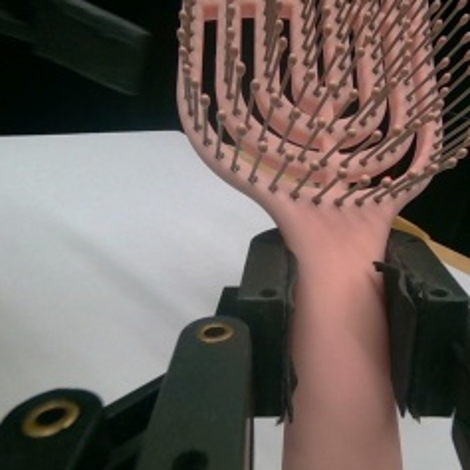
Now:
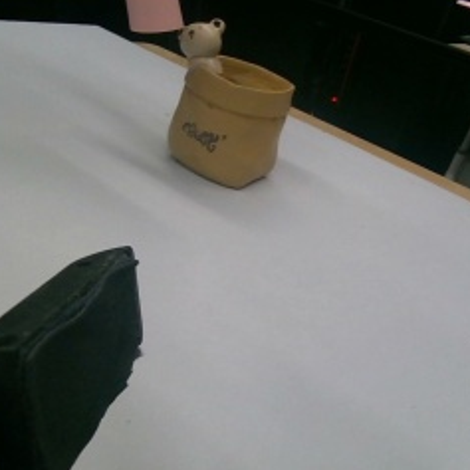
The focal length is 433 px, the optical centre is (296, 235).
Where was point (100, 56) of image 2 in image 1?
[183, 167]
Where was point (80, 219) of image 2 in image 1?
hidden
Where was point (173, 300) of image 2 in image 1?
out of view
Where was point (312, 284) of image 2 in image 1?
out of view
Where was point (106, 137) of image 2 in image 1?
[200, 282]
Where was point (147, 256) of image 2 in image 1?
out of view
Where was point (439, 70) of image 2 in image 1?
out of view
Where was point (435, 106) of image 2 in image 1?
out of view
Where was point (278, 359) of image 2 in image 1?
out of view
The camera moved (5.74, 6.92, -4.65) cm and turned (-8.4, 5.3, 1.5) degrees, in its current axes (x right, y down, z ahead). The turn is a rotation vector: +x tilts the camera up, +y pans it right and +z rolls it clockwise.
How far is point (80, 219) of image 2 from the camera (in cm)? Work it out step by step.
Match in image 1: hidden, so can't triangulate
Estimated depth ≈ 24.9 cm
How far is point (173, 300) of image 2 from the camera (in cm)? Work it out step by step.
Match in image 1: out of view, so can't triangulate
Estimated depth ≈ 21.4 cm
